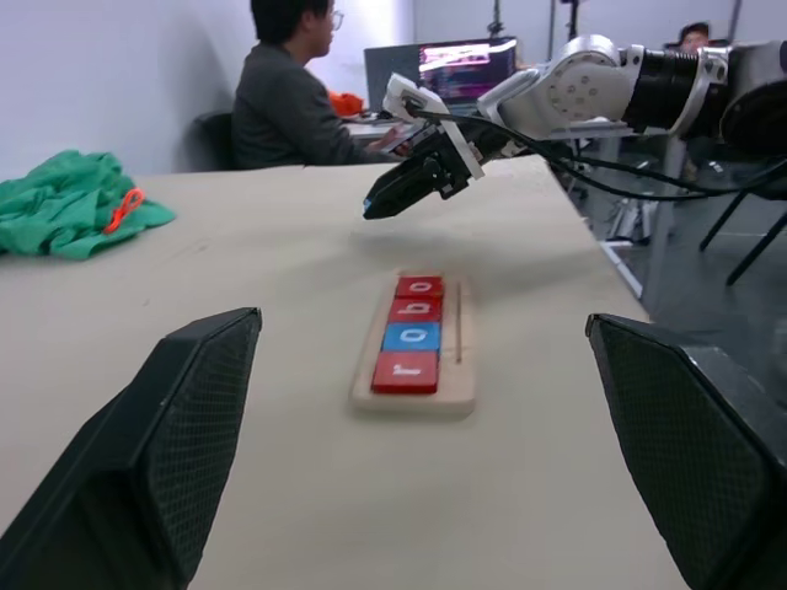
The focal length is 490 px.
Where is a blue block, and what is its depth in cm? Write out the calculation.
Location: (402, 337)
Endpoints: (384, 337), (439, 337)
Apparent span = 439 - 384 = 55 px
True span: about 3.1 cm
Depth = focal length * true span / apparent span = 490 * 3.1 / 55 = 27.6 cm
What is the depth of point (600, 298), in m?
0.328
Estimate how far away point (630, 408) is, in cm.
8.5
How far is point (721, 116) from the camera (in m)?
0.334
